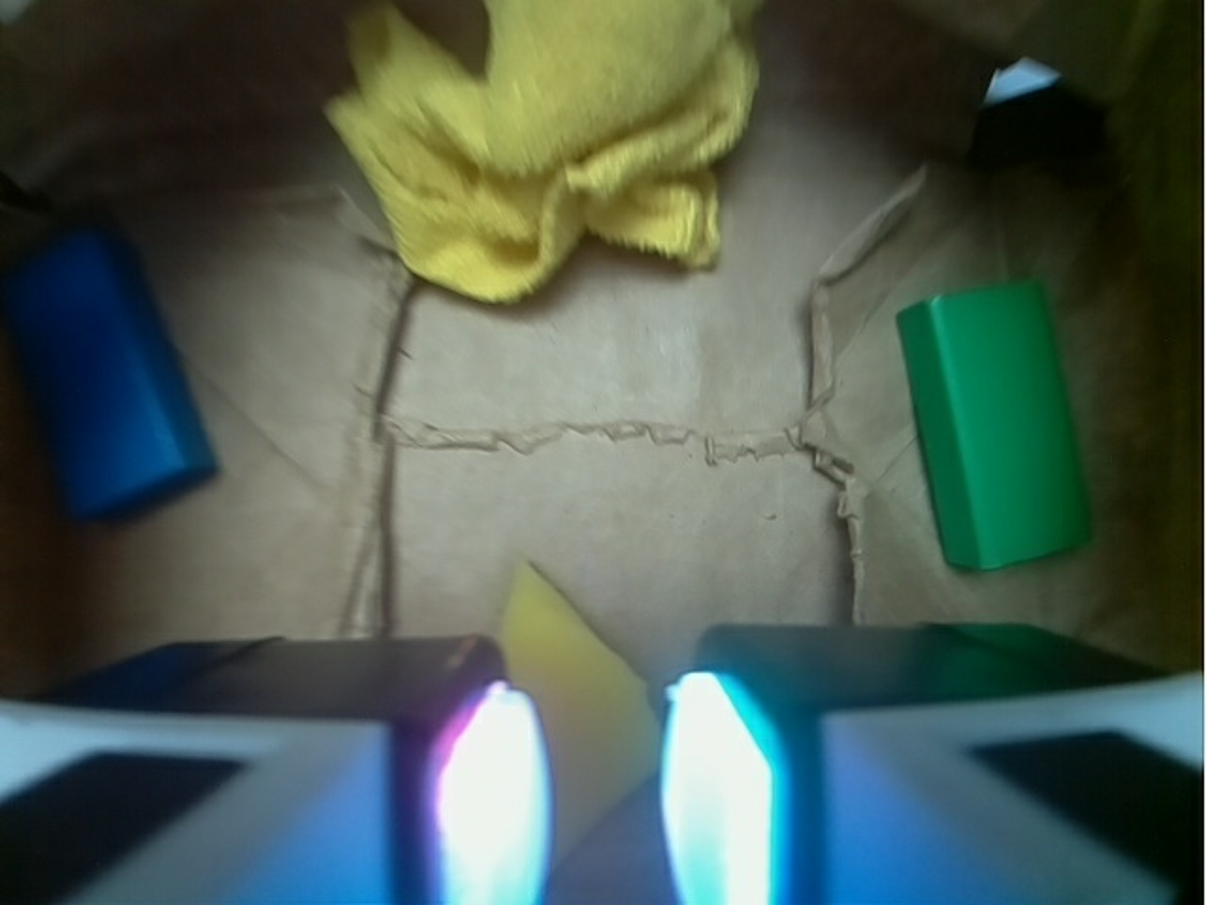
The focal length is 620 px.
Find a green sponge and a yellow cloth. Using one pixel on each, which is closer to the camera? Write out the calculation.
Green sponge: pixel (992, 421), depth: about 13.3 cm
Yellow cloth: pixel (564, 134), depth: about 11.3 cm
Comparison: 11.3 < 13.3
Closer to the camera: yellow cloth
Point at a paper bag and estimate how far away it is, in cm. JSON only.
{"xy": [622, 510], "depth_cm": 14.8}
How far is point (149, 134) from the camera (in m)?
0.14
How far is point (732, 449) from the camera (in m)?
0.15
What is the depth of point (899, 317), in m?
0.14
